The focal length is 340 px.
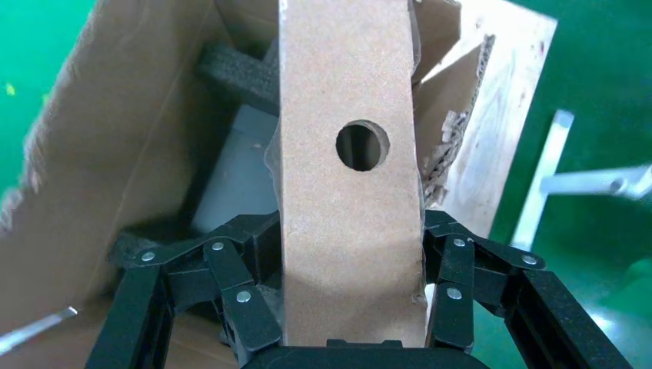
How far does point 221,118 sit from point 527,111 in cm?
108.8

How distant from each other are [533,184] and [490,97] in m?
0.338

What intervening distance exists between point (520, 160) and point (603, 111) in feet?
1.146

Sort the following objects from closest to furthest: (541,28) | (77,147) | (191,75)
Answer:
(77,147) < (191,75) < (541,28)

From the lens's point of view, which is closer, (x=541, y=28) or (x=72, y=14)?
(x=72, y=14)

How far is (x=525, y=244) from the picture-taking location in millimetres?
1138

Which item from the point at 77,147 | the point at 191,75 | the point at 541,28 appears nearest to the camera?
the point at 77,147

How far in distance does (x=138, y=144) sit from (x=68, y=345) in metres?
0.215

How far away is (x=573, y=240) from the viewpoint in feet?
3.839

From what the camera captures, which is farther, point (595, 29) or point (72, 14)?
point (595, 29)

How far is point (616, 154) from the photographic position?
119.2 cm

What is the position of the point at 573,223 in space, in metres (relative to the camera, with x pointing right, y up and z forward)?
(0.864, -0.124, 1.169)

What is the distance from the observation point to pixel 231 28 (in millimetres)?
457

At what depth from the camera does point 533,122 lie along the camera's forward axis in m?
1.171

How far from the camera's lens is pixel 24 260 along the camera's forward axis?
0.922 feet

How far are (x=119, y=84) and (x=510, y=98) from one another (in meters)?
1.176

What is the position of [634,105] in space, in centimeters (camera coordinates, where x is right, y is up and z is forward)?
(109.8, 29.6, 119.0)

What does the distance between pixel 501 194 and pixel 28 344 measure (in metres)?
1.214

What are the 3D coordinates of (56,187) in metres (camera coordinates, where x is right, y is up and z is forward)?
(-0.234, 0.000, 0.286)

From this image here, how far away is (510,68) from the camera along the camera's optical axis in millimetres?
1130

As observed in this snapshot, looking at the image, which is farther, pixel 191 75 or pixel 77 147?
pixel 191 75

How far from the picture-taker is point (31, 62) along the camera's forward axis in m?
0.454

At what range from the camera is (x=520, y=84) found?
1133 millimetres
